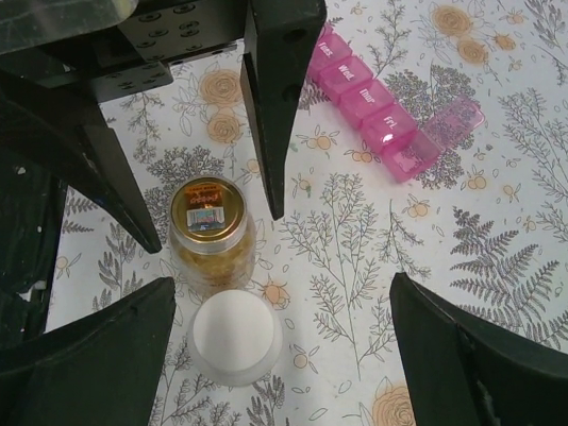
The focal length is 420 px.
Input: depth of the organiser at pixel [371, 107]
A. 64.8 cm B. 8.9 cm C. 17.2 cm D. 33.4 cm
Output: D
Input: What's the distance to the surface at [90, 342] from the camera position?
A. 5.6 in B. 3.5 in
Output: B
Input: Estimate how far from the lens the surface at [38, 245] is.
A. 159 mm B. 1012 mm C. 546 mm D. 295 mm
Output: D
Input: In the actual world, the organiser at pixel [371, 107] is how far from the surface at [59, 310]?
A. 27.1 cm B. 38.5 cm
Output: A
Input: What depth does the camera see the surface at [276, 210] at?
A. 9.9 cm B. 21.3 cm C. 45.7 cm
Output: B
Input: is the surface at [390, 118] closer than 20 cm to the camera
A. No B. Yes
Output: A
